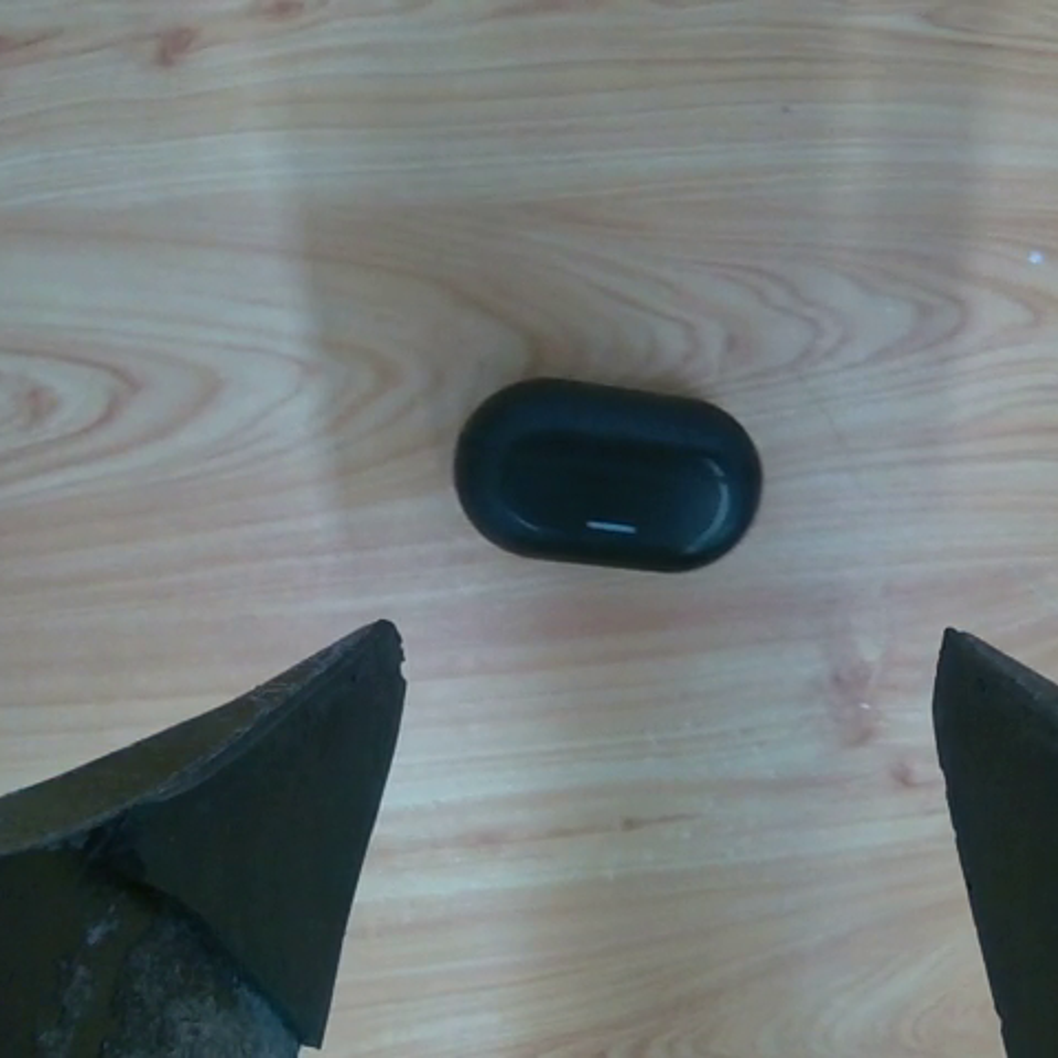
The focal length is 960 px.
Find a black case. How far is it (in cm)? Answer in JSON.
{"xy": [605, 472], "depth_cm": 19.9}
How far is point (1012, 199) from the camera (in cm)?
21.7
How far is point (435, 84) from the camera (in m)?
0.192
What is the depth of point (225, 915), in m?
0.090
